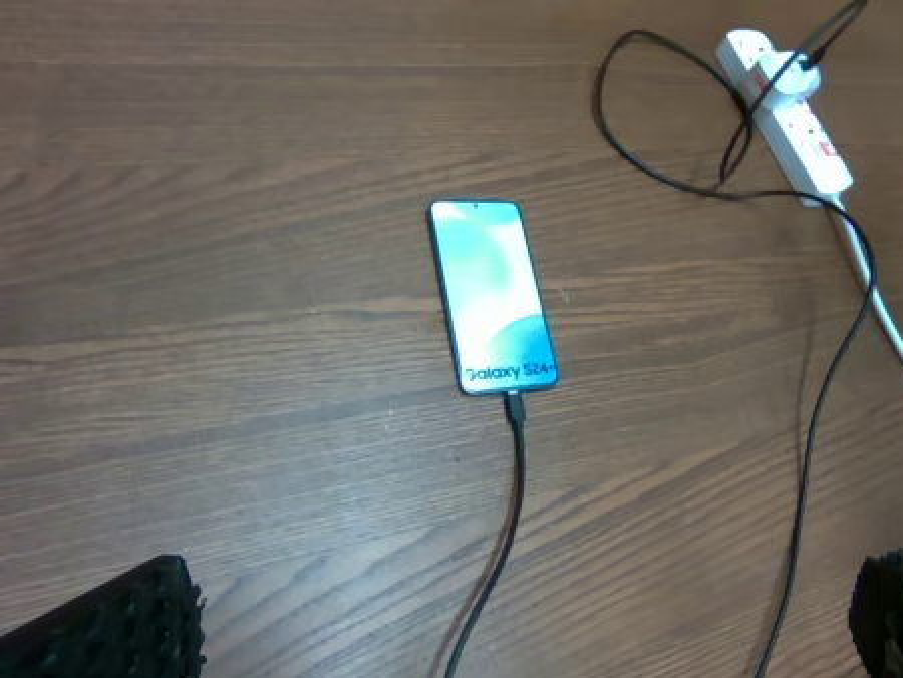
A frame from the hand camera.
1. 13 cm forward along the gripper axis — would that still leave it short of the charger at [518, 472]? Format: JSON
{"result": true}
